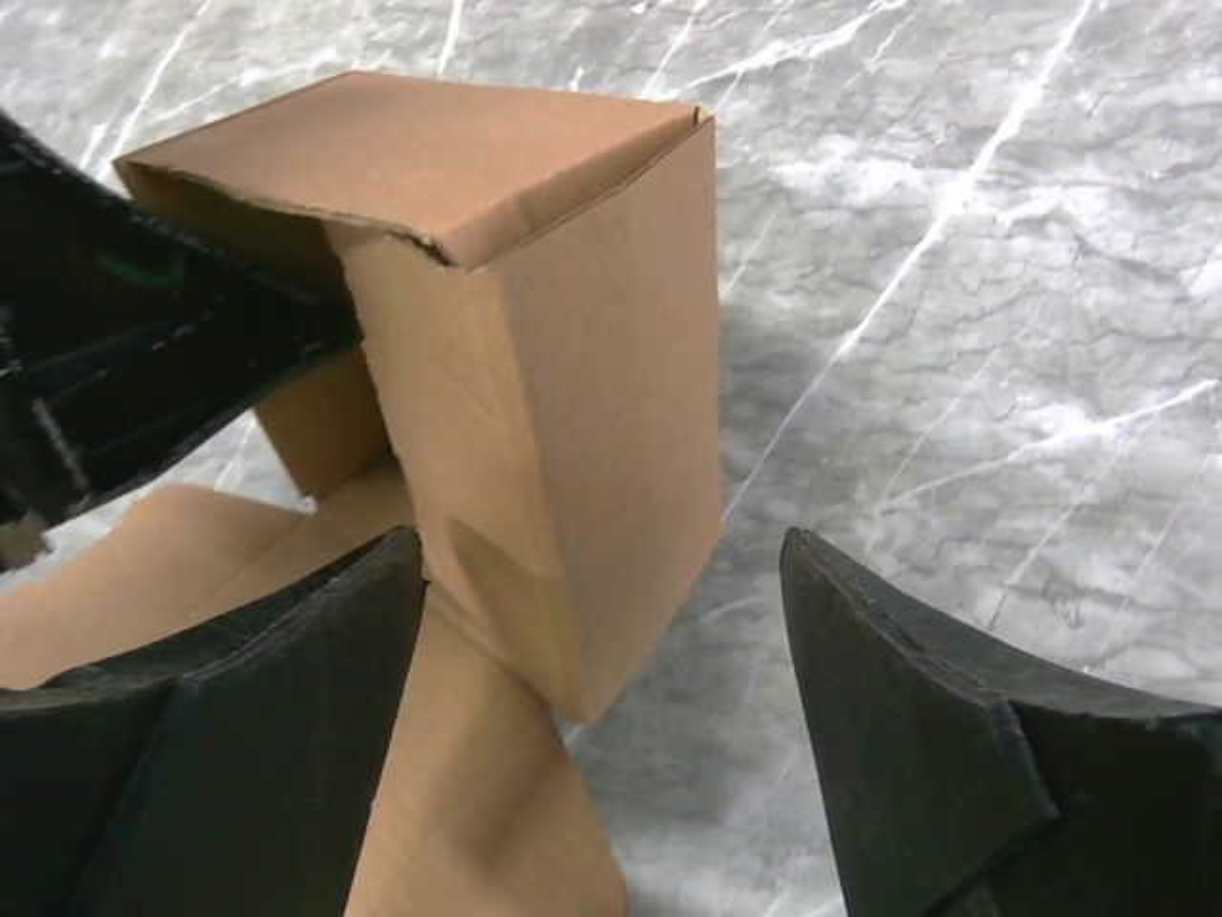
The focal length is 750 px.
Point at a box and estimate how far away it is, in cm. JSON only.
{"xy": [520, 237], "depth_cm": 10.1}
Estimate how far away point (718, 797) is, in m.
0.211
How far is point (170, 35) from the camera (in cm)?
30.2
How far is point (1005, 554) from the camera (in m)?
0.203
